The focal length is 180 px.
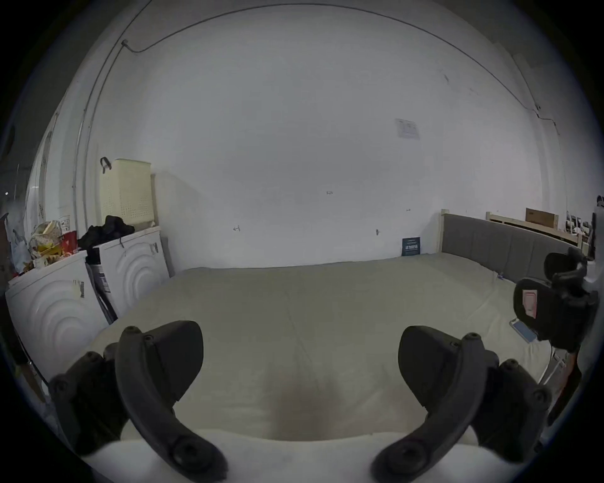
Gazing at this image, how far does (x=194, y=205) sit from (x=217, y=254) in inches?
15.52

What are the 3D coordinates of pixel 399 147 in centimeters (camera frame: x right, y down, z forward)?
(70.2, -68.8, 106.2)

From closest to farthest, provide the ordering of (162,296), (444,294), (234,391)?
(234,391) < (444,294) < (162,296)

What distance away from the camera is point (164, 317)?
0.555 m

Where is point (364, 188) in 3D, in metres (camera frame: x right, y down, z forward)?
(0.420, -0.364, 1.127)

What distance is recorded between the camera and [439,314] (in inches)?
19.69

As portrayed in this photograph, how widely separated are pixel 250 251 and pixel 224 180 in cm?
52.4

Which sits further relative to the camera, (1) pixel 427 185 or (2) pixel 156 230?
(1) pixel 427 185

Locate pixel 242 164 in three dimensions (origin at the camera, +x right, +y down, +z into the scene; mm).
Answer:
(-396, -512, 1069)

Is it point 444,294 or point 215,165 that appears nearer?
point 444,294

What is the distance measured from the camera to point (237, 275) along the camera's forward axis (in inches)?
40.31

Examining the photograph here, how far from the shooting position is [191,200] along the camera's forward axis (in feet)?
3.624

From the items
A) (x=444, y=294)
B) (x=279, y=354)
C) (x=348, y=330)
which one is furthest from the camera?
(x=444, y=294)

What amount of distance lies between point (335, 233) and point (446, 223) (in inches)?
35.48

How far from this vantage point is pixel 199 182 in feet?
3.543

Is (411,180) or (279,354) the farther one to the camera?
(411,180)

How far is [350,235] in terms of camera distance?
1.192m

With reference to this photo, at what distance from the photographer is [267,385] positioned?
1.091 feet

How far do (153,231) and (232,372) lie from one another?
1.108 m

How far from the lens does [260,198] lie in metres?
1.122

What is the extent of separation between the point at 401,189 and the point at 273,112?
1049 millimetres

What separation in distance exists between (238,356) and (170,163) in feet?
4.538

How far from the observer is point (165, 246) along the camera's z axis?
116.9 centimetres
